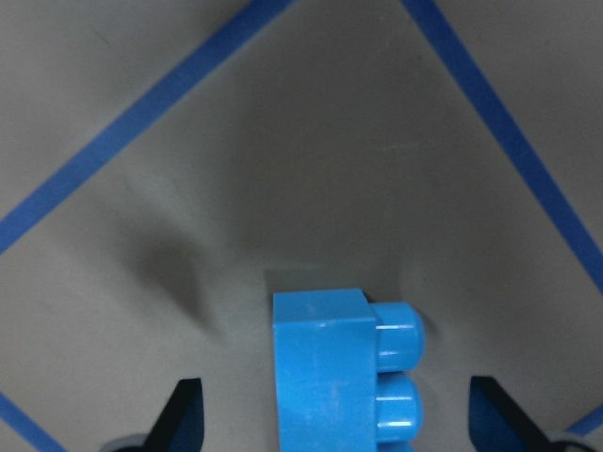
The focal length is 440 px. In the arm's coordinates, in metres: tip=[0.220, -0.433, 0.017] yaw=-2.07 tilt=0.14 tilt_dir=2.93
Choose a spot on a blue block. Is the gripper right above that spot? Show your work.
Blue block: pixel (346, 348)
Going straight down, the gripper lands at: (337, 383)
Error right in the image ≈ 0.001 m
Error up in the image ≈ 0.019 m
Image right, in the arm's axes = (cos(yaw), sin(yaw)) = (cos(-2.07), sin(-2.07)) = (-0.479, -0.878)
Image up, in the arm's axes = (-sin(yaw), cos(yaw)) = (0.878, -0.479)
Move = error right · image right + error up · image up = 0.001 · (-0.479, -0.878) + 0.019 · (0.878, -0.479) = (0.016, -0.010) m
Target = tip + move = (0.220, -0.433) + (0.016, -0.010) = (0.236, -0.443) m
Distance to move = √(0.016² + (-0.010)²) = 0.019 m
Lined up (within 0.02 m)? 0.019 < 0.02, so yes
